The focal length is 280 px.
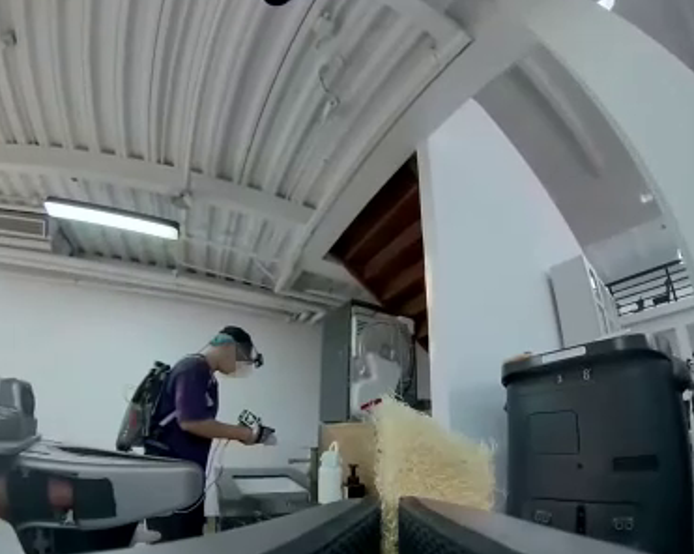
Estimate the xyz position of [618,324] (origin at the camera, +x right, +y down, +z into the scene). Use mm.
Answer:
(2359, 262, 1798)

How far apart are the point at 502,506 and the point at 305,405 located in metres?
3.169

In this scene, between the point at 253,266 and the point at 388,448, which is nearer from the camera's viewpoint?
the point at 388,448

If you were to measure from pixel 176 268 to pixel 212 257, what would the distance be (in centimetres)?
58.1

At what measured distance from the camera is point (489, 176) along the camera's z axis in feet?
6.755

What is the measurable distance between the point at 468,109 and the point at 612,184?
248.3 cm

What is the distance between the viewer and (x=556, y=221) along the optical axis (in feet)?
9.107

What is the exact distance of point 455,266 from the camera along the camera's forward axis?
1273 mm

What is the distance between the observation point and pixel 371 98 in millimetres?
1821

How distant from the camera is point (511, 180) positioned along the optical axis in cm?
238.0

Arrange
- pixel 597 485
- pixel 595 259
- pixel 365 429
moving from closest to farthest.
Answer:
pixel 597 485, pixel 365 429, pixel 595 259

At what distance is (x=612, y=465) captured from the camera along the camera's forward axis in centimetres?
42.1

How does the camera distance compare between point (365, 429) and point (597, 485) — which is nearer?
point (597, 485)

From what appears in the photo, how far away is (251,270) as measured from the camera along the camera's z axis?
12.206 ft

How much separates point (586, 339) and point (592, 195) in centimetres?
313.1

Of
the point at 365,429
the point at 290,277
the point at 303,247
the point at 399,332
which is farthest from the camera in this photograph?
the point at 290,277

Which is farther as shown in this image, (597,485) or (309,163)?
(309,163)

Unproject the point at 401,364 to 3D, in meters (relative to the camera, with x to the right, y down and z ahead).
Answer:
(0.413, 0.660, 2.060)

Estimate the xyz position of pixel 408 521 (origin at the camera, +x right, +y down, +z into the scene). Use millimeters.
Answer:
(20, 84, 72)

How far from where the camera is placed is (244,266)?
366.0 cm

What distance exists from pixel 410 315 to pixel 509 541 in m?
3.046

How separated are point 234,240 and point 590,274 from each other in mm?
3398

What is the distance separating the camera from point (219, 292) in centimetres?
354.9
